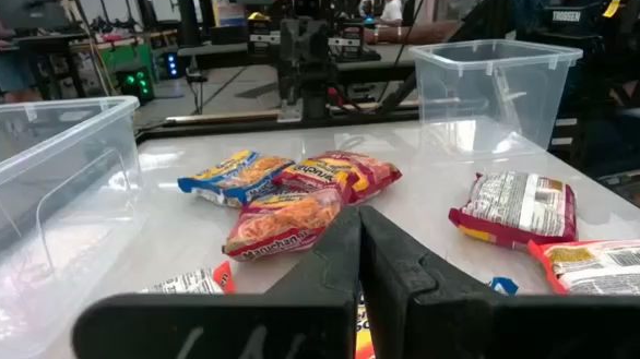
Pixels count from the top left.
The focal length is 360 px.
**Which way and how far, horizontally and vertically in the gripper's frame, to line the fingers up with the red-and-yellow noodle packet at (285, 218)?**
1.9 inches to the left / 3.9 inches down

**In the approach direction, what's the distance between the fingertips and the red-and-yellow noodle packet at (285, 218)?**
7.4 inches

